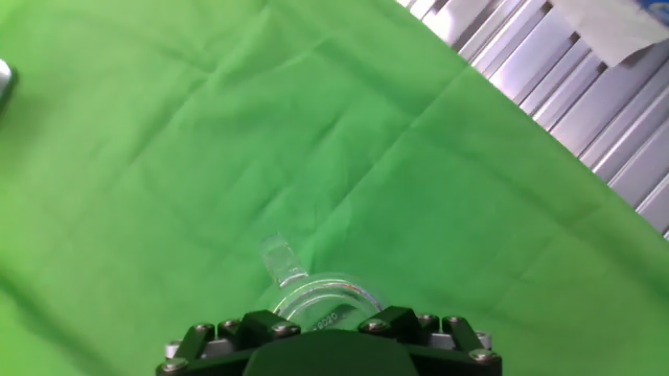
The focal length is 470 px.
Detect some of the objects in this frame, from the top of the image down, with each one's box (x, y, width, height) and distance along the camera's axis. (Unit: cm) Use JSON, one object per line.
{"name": "green cloth", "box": [0, 0, 669, 376], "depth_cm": 46.3}
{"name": "white paper", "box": [551, 0, 118, 67], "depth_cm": 44.0}

